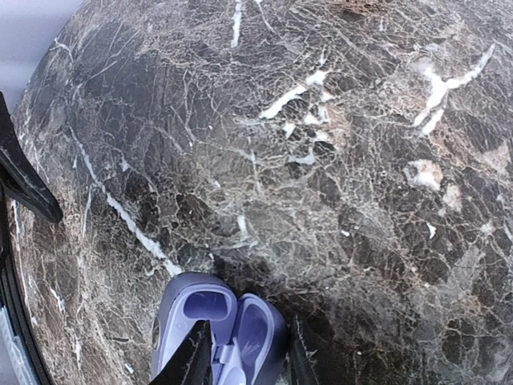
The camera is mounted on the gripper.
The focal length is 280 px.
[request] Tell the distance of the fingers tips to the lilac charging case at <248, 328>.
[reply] 0.2cm
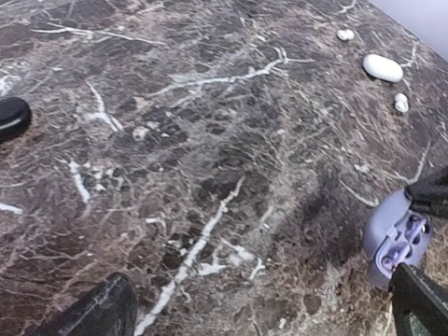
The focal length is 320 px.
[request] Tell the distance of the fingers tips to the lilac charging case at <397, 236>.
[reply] 13.1cm
